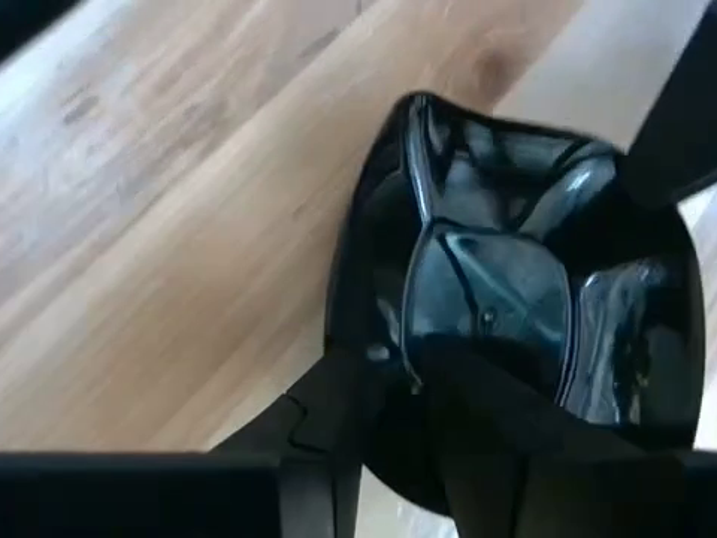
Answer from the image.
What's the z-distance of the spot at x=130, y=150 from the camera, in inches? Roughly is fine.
around 4 inches
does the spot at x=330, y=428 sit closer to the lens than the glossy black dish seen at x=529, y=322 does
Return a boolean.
true
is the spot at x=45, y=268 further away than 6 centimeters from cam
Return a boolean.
true
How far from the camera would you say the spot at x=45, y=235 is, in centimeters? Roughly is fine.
around 10 centimeters
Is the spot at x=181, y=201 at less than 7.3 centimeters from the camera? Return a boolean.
false
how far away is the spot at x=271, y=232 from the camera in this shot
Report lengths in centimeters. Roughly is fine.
around 11 centimeters
